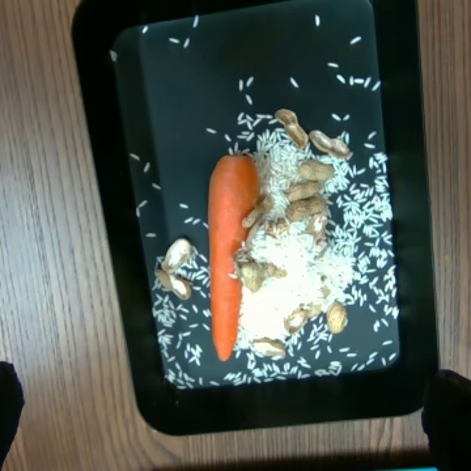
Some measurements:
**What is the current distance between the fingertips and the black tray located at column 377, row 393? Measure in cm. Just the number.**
23.9

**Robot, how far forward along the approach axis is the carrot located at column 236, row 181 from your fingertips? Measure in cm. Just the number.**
17.3

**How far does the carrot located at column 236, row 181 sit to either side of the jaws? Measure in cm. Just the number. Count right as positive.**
0.8

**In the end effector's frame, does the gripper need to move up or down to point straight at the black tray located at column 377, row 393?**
down

